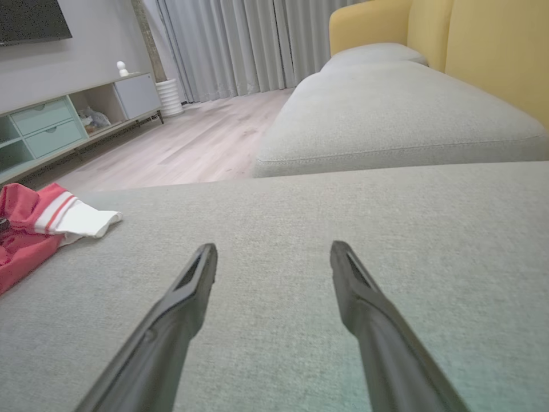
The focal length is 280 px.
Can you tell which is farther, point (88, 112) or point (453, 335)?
point (88, 112)

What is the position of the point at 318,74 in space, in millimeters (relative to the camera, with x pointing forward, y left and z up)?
(1328, -198, 596)

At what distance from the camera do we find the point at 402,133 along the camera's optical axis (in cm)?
51.8

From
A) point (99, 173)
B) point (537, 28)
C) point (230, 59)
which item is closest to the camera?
point (537, 28)

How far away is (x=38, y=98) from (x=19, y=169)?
753 mm

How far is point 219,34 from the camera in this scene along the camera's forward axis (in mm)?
3392

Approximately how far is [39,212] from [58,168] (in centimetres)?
239.1

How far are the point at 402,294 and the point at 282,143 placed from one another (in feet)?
1.504

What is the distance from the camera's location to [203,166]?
5.226 feet

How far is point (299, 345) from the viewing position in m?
0.149

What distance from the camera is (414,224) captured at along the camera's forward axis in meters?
0.226

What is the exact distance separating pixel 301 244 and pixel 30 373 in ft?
0.670

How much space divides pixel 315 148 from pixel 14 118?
2035 millimetres

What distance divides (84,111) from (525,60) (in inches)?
108.16

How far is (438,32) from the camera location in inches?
51.75

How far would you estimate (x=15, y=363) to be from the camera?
0.174 metres

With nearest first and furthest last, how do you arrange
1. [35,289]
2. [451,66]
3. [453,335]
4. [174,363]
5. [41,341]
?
1. [174,363]
2. [453,335]
3. [41,341]
4. [35,289]
5. [451,66]

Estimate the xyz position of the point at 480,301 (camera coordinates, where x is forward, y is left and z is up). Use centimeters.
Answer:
(15.5, -11.7, -5.4)

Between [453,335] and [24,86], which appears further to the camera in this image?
[24,86]

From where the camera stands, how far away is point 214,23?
3348 millimetres

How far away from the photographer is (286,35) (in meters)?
3.238

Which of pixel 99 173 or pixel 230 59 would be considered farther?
pixel 230 59

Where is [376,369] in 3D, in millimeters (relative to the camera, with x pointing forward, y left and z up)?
(63, -24, -38)
